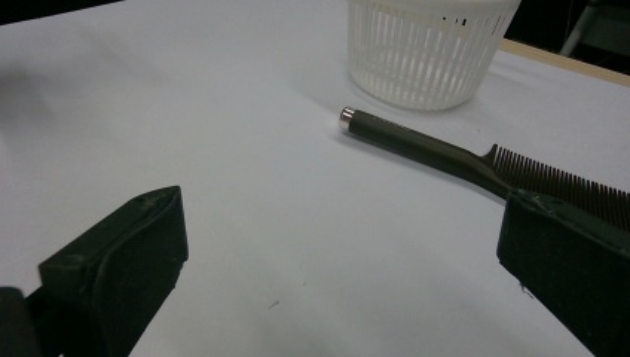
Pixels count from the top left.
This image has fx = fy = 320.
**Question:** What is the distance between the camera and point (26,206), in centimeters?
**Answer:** about 21.2cm

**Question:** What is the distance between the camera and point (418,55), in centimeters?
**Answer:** about 24.8cm

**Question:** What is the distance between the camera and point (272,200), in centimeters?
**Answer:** about 21.7cm

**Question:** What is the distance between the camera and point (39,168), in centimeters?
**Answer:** about 23.7cm

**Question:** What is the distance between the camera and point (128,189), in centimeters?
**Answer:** about 22.3cm

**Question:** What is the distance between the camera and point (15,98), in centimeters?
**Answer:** about 30.2cm

